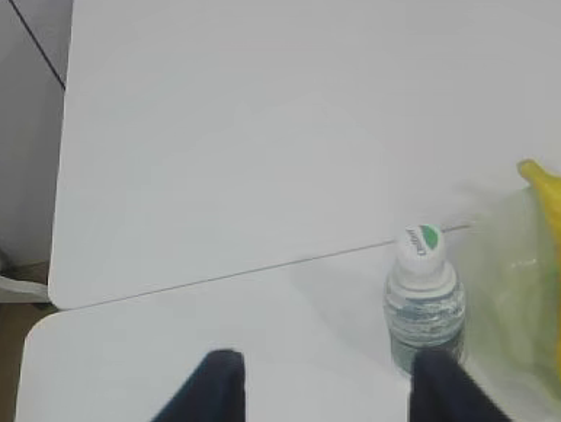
point (25, 325) depth value (cm) = 154.4
shallower of point (16, 125) and point (111, 316) = point (111, 316)
point (445, 114) observed depth (cm) = 76.4
point (16, 125) distance from point (207, 198) (cm) = 71.9
